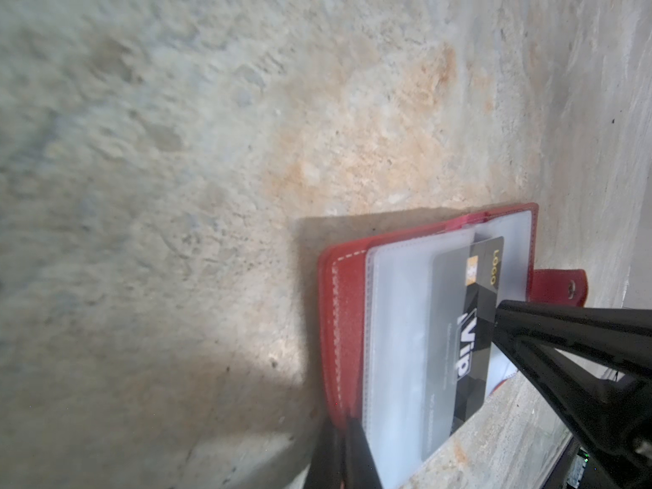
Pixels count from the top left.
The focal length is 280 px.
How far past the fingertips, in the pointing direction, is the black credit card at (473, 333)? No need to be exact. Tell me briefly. Close to 45mm.
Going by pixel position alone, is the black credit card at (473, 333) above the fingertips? Yes.
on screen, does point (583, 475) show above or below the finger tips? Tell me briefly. In the photo, point (583, 475) is below the finger tips.
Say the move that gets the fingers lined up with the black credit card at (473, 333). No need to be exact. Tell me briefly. 66mm right and 1mm up.
